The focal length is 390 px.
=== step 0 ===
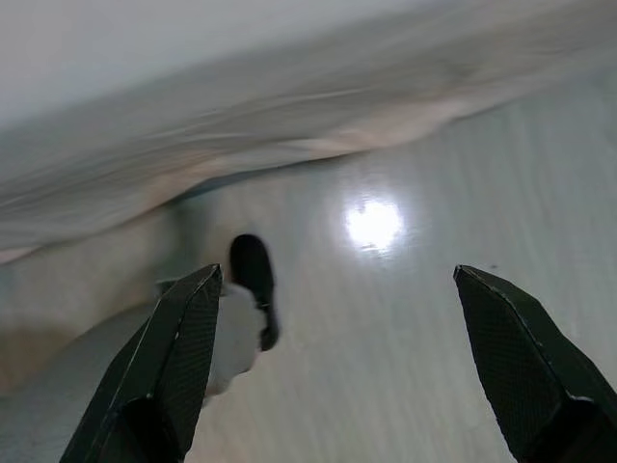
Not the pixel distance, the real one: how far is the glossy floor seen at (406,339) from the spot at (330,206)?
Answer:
approximately 0.251 m
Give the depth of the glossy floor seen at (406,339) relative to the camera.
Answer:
approximately 0.636 m
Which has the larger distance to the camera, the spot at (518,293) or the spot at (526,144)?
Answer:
the spot at (526,144)
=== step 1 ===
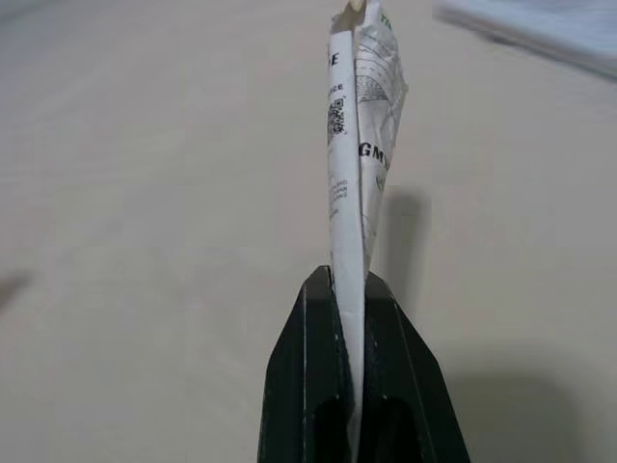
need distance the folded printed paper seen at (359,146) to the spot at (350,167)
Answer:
approximately 0.008 m
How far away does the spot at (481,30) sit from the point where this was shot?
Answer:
approximately 0.234 m
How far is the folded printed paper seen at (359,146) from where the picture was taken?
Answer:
approximately 0.103 m
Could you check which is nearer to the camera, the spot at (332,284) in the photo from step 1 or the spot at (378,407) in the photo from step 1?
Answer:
the spot at (378,407) in the photo from step 1
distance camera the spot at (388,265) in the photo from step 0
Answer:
approximately 0.632 m
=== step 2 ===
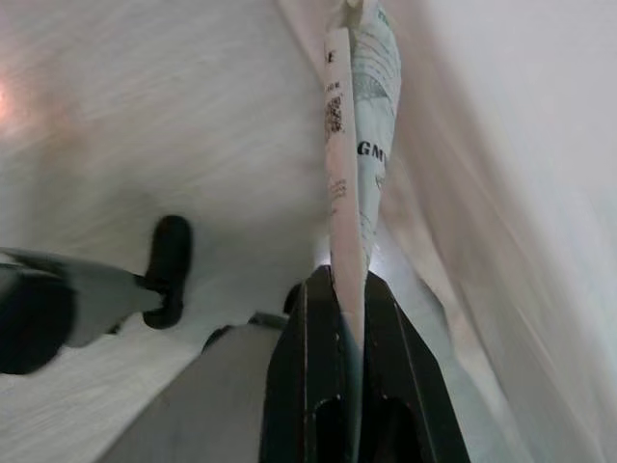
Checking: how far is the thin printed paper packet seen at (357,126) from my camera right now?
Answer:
approximately 0.101 m
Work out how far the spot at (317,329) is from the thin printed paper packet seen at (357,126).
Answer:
approximately 0.055 m
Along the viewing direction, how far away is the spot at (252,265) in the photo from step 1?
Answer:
approximately 0.178 m
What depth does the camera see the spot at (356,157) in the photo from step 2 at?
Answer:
approximately 0.095 m
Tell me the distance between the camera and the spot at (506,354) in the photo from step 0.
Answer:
approximately 0.085 m
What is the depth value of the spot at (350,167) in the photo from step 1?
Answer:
approximately 0.099 m
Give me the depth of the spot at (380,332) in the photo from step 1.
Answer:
approximately 0.071 m
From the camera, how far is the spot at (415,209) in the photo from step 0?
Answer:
approximately 0.629 m
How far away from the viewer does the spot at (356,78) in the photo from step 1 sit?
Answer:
approximately 0.114 m
